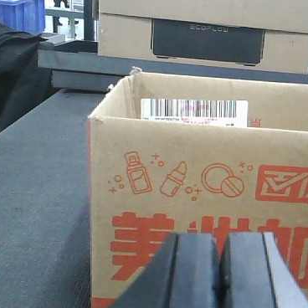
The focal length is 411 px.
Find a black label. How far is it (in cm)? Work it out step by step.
Position in the image: (207, 42)
Edges: (152, 37), (261, 47)
Size in the image = sqrt((261 - 152)**2 + (47 - 37)**2) = 109 px
Actual size ~ 24.4 cm
Distance = focal length * actual size / size in the image = 411 * 24.4 / 109 = 92.0 cm
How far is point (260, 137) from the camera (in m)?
0.228
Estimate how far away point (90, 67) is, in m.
0.879
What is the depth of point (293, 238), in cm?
25.1
